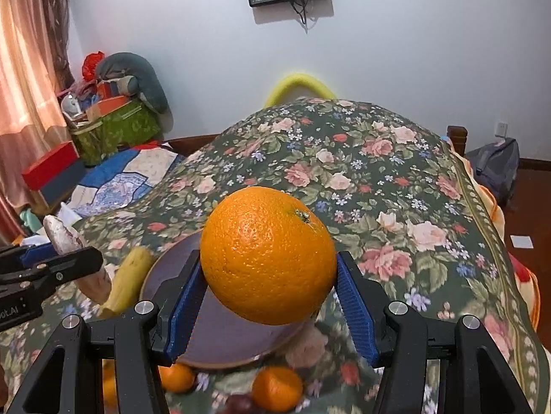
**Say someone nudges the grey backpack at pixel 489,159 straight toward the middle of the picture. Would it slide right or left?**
left

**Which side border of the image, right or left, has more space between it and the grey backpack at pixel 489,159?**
left

